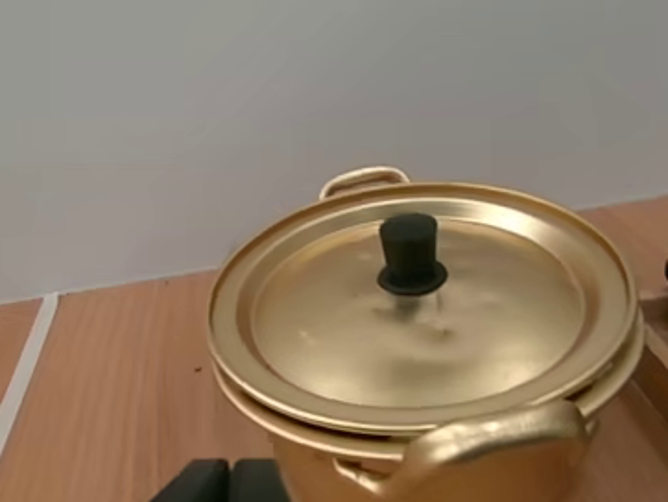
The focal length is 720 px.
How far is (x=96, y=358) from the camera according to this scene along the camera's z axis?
1.344ft

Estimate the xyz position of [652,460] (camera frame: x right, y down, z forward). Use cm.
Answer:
(13.2, 8.7, 29.2)

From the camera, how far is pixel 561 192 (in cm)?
50.3

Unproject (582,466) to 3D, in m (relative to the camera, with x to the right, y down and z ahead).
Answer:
(0.103, 0.089, 0.292)

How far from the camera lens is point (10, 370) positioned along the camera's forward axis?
1.342ft

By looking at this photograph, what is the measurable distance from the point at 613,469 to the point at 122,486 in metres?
0.212

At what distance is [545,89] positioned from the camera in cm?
46.9

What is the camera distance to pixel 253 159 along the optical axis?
1.525 ft

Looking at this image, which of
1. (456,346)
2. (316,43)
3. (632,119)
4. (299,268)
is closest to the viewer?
(456,346)

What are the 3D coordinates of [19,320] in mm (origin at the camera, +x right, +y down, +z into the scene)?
(-206, 45, 462)

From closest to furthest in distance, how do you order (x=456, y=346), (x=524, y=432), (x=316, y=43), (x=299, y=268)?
(x=524, y=432), (x=456, y=346), (x=299, y=268), (x=316, y=43)

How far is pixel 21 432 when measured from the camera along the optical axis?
35.5 cm

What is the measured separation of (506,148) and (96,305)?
28.8 centimetres

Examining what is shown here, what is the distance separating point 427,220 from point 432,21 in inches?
8.03

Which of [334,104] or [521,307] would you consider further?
[334,104]

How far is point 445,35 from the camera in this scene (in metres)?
0.446

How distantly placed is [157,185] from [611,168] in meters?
0.303

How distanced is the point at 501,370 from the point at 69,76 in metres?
0.316

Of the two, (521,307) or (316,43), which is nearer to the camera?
(521,307)

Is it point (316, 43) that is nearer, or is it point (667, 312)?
point (667, 312)

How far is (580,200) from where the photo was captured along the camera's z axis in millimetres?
507

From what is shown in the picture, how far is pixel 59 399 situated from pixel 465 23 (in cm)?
31.9

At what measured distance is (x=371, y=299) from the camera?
280 millimetres
